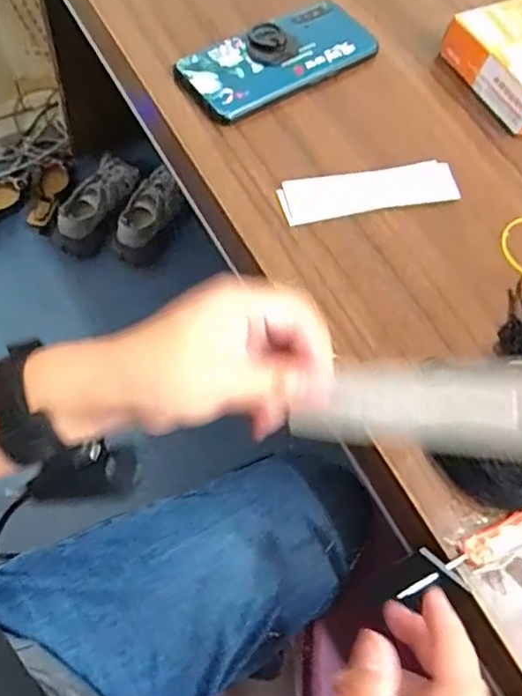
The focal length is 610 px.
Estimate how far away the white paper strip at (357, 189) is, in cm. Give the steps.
Opposite edges: (280, 205), (453, 178)
True size ≈ 12.7 cm
Size in pixels = √((453 − 280)² + (205 − 178)²) = 175 px
Distance from the camera = focal length × true size / size in pixels = 610 × 12.7 / 175 = 44.3 cm
